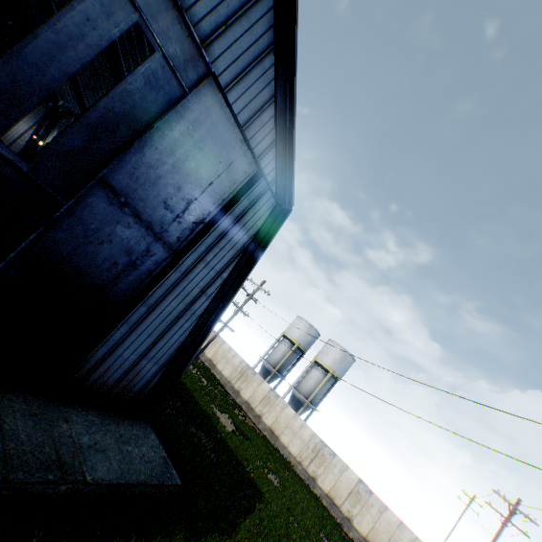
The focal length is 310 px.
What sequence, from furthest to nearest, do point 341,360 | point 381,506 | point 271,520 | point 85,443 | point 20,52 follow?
point 341,360
point 381,506
point 271,520
point 85,443
point 20,52

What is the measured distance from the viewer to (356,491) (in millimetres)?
24789

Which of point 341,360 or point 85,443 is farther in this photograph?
point 341,360

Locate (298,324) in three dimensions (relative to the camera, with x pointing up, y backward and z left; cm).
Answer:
(-723, -4125, -363)

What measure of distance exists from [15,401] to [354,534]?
85.6 ft

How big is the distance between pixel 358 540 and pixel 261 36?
31444mm

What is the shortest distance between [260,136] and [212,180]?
95.5 inches

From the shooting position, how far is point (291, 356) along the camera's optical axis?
40478 mm

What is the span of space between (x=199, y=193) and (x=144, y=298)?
13.4 ft

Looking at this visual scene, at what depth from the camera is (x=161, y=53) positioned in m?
7.75

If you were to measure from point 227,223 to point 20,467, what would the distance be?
29.7ft

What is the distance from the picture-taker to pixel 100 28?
675 cm

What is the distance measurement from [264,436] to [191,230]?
24.3 meters

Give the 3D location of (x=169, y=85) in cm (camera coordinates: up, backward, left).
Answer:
(494, -819, 274)

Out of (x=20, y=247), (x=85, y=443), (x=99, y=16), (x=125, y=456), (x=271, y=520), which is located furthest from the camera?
(x=271, y=520)

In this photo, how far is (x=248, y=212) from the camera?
1223 centimetres

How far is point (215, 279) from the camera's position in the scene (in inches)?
495

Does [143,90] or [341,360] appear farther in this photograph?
[341,360]

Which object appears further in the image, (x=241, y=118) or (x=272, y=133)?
(x=272, y=133)

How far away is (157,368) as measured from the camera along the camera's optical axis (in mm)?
12548

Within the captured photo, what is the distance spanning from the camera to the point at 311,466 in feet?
88.0

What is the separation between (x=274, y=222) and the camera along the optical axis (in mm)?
13346

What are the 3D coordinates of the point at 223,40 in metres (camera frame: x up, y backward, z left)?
(6.54, -8.79, 1.39)
